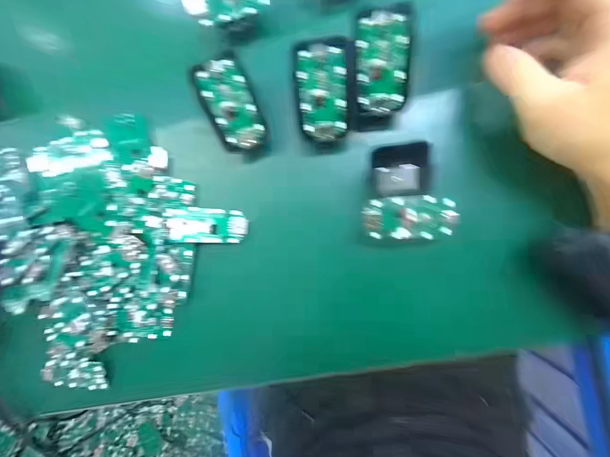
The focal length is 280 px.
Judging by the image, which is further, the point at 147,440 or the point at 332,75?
the point at 147,440

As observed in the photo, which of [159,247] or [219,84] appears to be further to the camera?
[159,247]

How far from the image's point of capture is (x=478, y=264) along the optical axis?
0.24 metres

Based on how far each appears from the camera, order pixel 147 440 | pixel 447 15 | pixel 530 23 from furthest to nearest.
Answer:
1. pixel 147 440
2. pixel 447 15
3. pixel 530 23

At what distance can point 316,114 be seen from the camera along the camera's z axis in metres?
0.22

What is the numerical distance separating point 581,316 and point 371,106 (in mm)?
212

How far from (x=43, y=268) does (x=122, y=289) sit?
0.07 m

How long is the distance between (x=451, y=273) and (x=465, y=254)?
0.84 inches

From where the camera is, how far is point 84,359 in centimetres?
26.6

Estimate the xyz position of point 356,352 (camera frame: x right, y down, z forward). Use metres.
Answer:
(0.050, 0.122, 0.273)

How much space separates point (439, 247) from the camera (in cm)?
26.5

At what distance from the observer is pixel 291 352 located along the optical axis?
26.5cm

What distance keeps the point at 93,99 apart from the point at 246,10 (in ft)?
2.67

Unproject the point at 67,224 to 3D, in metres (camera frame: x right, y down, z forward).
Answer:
(-0.208, -0.003, 0.241)

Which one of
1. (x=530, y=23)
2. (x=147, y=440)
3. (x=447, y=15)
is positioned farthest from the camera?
(x=147, y=440)

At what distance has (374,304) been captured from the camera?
283 mm

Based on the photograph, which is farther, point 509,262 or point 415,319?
point 415,319

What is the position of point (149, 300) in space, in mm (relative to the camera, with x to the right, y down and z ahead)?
(-141, 65, 249)

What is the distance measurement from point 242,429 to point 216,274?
29.6 cm

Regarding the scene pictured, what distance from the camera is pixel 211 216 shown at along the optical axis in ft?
0.81

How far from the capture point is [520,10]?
188mm

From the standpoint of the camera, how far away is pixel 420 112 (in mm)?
265

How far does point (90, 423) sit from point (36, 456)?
0.10 metres
